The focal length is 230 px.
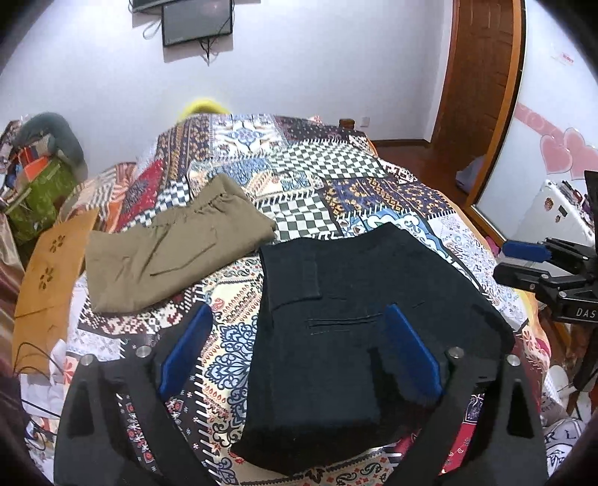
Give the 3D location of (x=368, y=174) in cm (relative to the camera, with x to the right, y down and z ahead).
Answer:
(15.2, -14.8, 48.0)

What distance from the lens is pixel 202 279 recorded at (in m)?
0.277

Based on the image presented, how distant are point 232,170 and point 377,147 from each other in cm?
181.2

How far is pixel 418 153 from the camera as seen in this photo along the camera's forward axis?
1.883 metres

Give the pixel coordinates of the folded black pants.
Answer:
[366,318]

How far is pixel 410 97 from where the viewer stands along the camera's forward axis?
1610 millimetres

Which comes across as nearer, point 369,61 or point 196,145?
point 196,145

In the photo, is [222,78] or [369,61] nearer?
[222,78]

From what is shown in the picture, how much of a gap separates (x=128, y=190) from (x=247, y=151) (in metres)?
0.365

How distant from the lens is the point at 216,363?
189mm

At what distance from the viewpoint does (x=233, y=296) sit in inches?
9.97

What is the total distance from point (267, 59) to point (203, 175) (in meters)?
1.193

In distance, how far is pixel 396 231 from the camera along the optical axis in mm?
275

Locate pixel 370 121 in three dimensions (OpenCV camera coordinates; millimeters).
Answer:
(598, -1013, 1695)

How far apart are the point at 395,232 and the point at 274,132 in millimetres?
504

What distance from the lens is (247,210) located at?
32.8 centimetres

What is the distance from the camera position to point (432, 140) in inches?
74.83

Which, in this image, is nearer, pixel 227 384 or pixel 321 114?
pixel 227 384
